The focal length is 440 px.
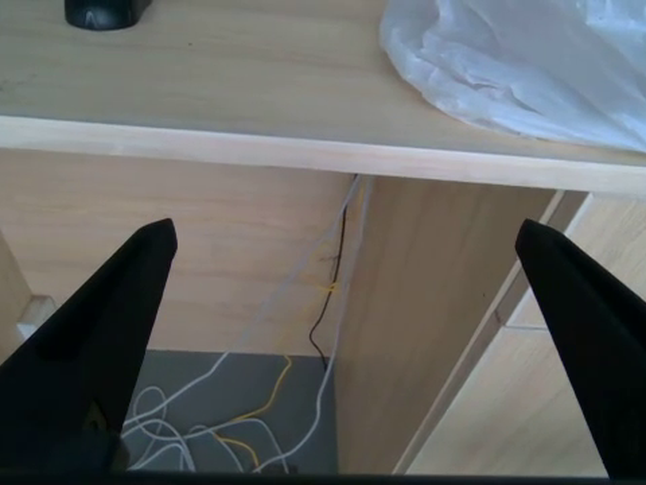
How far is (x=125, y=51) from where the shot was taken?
0.291 metres

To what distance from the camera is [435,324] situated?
474 mm

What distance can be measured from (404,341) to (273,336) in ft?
1.951

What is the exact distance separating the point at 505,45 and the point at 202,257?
2.550 feet

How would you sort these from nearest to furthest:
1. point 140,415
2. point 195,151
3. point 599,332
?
point 599,332 → point 195,151 → point 140,415

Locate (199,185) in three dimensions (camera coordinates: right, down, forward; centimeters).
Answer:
(-23.0, -10.4, 79.8)

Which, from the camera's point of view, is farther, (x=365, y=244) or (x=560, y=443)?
(x=365, y=244)

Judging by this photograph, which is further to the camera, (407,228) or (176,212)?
(176,212)

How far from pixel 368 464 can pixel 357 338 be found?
8.78 inches

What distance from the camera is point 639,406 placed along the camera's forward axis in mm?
80

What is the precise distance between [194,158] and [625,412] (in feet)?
0.730

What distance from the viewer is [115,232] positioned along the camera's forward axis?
2.824ft

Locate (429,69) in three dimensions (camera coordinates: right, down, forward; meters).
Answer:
(0.066, -0.107, 0.271)

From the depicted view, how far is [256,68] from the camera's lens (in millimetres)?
291

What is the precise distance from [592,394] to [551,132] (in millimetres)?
204

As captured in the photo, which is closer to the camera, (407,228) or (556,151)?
(556,151)

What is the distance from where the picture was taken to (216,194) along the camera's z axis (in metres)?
0.814

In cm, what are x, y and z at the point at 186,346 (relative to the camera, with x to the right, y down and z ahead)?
(-37.0, 28.2, 115.0)

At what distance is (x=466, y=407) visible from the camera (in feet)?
1.434

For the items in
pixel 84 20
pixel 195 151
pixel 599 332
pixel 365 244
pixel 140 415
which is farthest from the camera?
pixel 140 415

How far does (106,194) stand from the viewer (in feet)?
2.627

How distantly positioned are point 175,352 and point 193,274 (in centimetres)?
30.4

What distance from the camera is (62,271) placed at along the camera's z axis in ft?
3.035
